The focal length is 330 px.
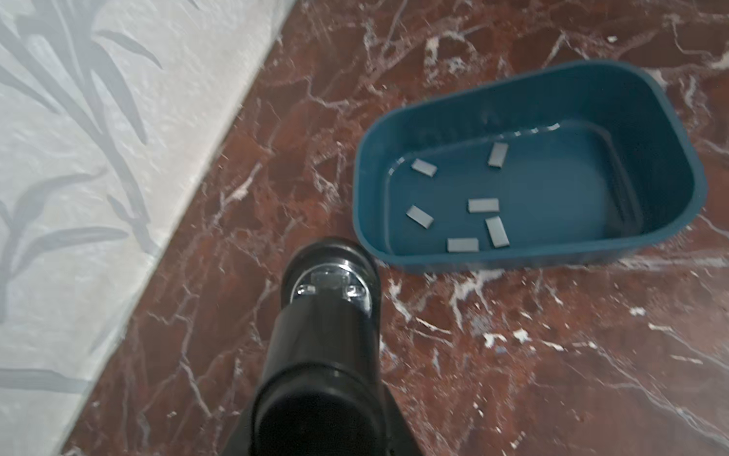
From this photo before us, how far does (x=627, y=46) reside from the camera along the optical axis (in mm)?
375

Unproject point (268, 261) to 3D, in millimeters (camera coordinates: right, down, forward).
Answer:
(-126, 40, 412)

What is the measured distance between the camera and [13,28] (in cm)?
32.1

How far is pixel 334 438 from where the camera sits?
6.6cm

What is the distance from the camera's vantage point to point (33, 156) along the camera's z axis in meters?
0.355

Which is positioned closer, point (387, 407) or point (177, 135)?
point (387, 407)

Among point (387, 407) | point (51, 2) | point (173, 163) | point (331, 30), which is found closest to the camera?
point (387, 407)

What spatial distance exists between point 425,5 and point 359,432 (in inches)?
22.91

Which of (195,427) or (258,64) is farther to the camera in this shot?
(258,64)

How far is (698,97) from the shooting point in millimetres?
332

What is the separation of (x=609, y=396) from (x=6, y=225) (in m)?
0.619

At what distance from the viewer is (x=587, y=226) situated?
31.2 centimetres

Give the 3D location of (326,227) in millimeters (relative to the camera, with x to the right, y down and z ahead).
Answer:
(-49, -2, 404)

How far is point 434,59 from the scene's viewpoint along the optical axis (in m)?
0.461

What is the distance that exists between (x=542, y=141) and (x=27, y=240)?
0.608 m

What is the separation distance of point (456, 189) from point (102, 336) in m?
0.536

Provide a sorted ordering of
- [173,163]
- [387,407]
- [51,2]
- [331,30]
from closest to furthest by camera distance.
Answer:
1. [387,407]
2. [51,2]
3. [173,163]
4. [331,30]

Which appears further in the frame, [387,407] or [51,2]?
[51,2]

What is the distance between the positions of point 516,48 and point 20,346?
71.4 centimetres

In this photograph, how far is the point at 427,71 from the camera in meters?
0.456

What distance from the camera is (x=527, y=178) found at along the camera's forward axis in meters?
0.345

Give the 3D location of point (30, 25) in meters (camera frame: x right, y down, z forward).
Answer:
(-0.397, -0.226, 0.334)

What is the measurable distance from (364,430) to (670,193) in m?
0.304
